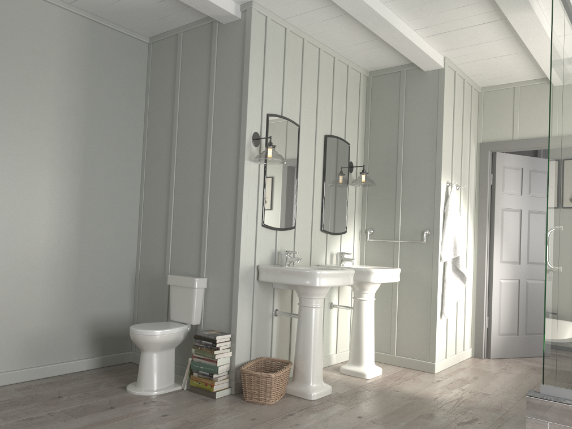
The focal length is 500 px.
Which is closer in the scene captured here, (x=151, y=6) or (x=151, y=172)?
(x=151, y=6)

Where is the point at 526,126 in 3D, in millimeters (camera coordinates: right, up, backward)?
(2357, 863, -5104)

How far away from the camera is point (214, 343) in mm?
3334

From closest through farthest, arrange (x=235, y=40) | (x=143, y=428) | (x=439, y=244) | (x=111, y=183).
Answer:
(x=143, y=428), (x=235, y=40), (x=111, y=183), (x=439, y=244)

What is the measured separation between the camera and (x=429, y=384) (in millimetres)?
4040

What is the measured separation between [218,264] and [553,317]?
2.14 m

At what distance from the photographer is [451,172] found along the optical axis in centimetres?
473

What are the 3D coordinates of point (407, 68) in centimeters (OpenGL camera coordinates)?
(113, 135, -476)

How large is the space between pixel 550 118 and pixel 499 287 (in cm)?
329

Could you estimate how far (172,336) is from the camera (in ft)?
11.2

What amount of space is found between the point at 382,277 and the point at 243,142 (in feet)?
5.11

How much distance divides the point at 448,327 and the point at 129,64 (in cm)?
365

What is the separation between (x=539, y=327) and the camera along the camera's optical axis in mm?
5441

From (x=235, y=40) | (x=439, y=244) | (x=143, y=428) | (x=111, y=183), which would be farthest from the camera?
(x=439, y=244)

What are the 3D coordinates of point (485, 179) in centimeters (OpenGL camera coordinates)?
(203, 35, -527)

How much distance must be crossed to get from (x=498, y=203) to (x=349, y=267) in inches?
82.9

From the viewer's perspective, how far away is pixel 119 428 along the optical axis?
2.69 metres

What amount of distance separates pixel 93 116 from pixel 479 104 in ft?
12.6

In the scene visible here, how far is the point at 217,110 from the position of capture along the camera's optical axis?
3.74m

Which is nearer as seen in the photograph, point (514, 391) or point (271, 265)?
point (271, 265)

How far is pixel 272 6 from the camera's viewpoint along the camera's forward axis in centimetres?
366

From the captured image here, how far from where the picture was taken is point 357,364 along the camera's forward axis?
13.7ft
